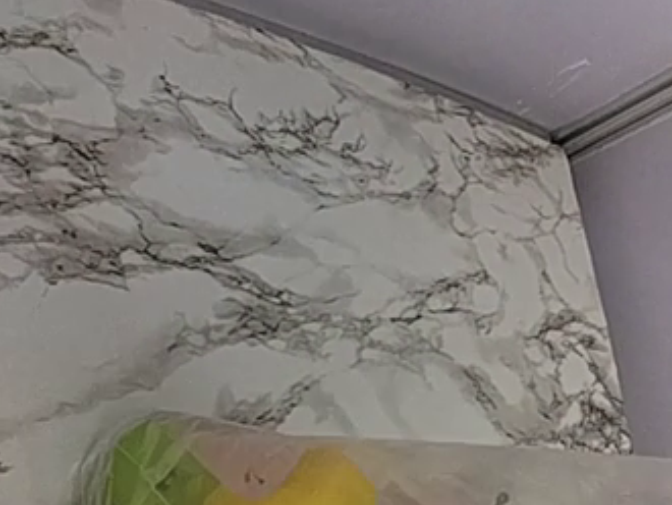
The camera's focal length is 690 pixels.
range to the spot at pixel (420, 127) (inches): 23.1
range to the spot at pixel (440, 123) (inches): 23.9
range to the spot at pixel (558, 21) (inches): 22.6
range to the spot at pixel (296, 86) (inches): 20.3
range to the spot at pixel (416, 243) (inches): 20.8
